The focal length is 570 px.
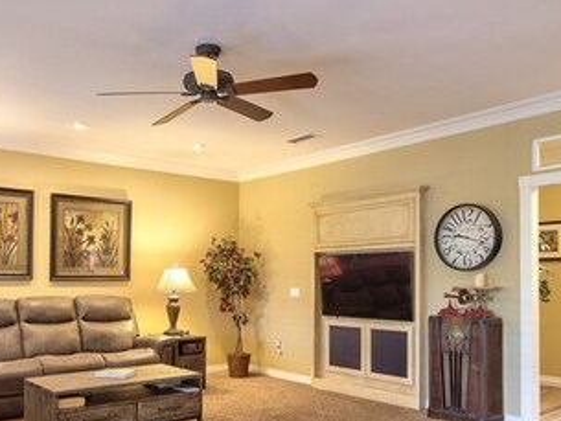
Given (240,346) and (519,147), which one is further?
(240,346)

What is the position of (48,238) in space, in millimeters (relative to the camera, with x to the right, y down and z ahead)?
(-2506, 308, 6012)

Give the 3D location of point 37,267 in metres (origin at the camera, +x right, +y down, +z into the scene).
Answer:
(-2.60, 0.62, 5.91)

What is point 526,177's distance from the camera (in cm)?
486

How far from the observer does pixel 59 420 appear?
11.7ft

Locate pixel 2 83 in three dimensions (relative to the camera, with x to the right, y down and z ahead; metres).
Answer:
(-2.07, -0.93, 4.24)

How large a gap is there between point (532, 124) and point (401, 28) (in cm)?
200

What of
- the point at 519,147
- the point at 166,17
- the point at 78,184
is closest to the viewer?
the point at 166,17

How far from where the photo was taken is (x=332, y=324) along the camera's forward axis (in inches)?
249

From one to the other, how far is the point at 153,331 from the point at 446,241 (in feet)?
11.7

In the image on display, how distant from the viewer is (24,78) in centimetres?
413

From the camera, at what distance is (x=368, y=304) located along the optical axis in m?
5.93

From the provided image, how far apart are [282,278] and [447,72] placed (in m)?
3.55

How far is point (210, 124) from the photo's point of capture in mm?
5332

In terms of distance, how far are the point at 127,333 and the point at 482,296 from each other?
3521mm

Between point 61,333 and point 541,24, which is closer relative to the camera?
point 541,24

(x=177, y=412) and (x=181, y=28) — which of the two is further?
(x=177, y=412)

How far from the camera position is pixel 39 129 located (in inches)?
217

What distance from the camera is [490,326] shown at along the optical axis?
15.7ft

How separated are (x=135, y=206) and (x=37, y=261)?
4.29 feet

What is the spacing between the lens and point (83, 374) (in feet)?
13.9

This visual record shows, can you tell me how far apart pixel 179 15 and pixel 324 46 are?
951mm

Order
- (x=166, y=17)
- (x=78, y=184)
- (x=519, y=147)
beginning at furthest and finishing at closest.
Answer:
(x=78, y=184) → (x=519, y=147) → (x=166, y=17)
